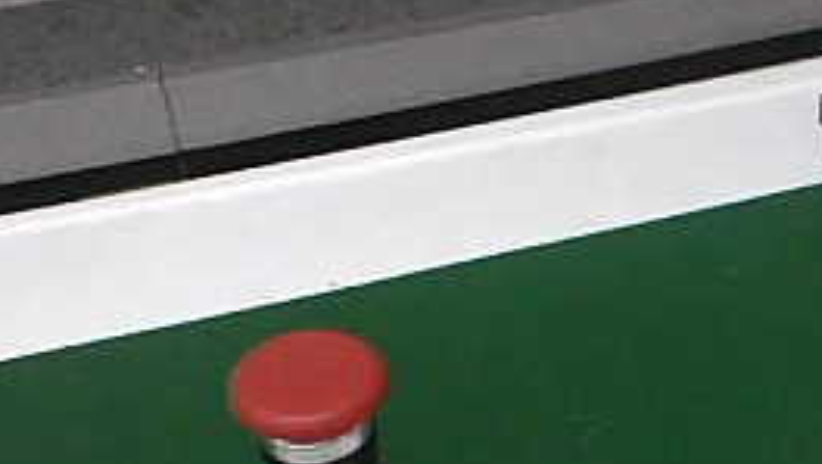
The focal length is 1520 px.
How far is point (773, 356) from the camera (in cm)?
46.5
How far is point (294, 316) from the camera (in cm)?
49.3
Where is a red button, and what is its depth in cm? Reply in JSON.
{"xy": [312, 384], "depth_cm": 35.7}
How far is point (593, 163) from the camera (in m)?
0.656
